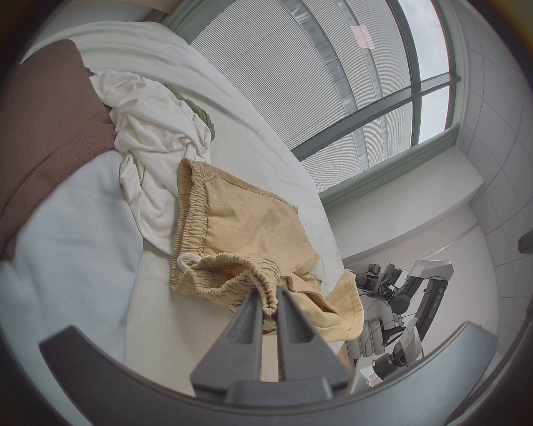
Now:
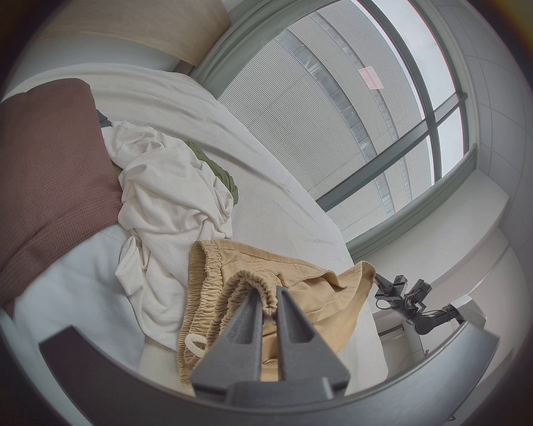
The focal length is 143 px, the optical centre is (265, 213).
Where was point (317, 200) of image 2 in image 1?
[292, 150]
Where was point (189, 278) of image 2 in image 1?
[179, 189]
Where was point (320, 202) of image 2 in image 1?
[295, 152]
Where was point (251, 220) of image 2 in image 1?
[228, 155]
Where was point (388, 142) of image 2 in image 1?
[371, 100]
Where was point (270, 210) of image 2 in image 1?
[245, 149]
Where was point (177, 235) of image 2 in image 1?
[167, 154]
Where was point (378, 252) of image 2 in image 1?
[349, 204]
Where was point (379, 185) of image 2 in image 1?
[357, 142]
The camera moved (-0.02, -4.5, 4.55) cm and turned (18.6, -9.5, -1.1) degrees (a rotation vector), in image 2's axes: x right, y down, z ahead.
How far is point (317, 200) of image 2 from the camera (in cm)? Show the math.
Same point in image 1: (292, 150)
Lens distortion: small
With the camera's turn undone = (292, 150) rotated by (-18.6, 9.5, 1.1) degrees = (315, 199)
Shift in x = 315 − 317 = -2 px, too small to triangulate
Depth ≈ 146.4 cm
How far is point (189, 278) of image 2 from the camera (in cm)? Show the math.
Same point in image 1: (179, 189)
Lens distortion: too large to triangulate
Depth ≈ 13.0 cm
